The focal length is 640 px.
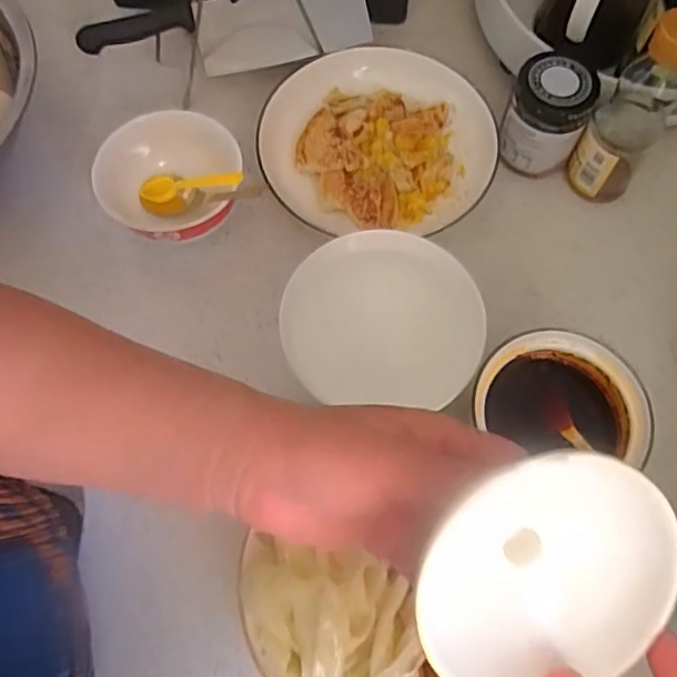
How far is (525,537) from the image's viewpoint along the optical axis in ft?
0.86

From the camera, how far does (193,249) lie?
0.55 meters

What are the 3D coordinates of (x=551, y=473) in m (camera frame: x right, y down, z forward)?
(0.077, 0.048, 0.231)

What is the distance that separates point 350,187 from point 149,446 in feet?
1.07

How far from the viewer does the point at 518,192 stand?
0.56 meters

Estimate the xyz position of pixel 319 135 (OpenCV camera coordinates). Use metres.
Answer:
(-0.017, -0.178, 0.552)

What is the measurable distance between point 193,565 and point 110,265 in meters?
0.25

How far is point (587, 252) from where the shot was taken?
1.767 ft

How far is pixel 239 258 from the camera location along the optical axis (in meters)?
0.55

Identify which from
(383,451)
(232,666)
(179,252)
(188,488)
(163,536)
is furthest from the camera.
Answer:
(179,252)

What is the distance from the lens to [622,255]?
1.757 ft

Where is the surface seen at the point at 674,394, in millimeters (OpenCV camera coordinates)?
(266, 44, 501)

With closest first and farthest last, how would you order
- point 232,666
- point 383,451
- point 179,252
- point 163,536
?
point 383,451 < point 232,666 < point 163,536 < point 179,252

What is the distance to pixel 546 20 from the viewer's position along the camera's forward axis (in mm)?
566

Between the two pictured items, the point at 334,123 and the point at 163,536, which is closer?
the point at 163,536

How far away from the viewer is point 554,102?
491mm

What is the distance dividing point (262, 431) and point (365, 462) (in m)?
0.04

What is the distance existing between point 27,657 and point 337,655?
0.542ft

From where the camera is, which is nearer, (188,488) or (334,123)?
(188,488)

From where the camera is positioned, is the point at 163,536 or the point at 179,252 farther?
the point at 179,252

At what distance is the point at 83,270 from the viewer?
1.793ft

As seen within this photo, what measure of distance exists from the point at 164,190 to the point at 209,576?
1.004 ft

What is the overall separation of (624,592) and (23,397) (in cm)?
26.3
